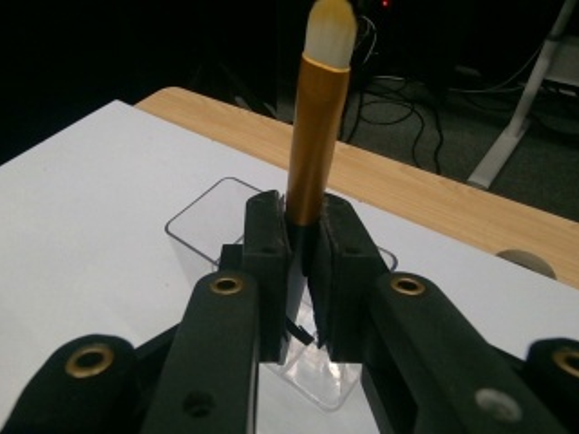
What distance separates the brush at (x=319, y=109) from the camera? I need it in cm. 7.8 cm
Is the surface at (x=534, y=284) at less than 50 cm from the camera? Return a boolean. true
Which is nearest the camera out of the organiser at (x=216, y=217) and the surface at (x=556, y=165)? the organiser at (x=216, y=217)
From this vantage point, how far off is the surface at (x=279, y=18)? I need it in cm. 133.3 cm
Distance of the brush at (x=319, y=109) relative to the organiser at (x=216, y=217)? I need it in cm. 19.7 cm
